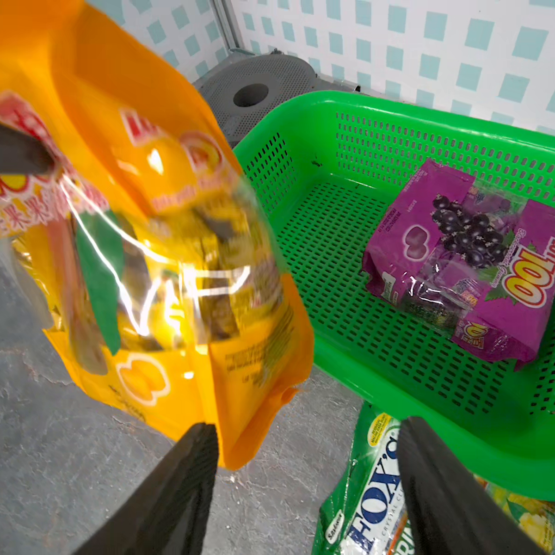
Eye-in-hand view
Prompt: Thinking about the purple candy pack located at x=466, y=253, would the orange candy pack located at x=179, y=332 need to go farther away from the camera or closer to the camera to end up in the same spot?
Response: farther

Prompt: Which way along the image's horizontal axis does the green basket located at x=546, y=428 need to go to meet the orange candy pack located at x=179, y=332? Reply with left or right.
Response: left

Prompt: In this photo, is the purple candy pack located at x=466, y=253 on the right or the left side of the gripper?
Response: right

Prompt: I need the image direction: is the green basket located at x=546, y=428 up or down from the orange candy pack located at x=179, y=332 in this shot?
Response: down

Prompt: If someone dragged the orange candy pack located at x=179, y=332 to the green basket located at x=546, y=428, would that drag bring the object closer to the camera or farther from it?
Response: farther

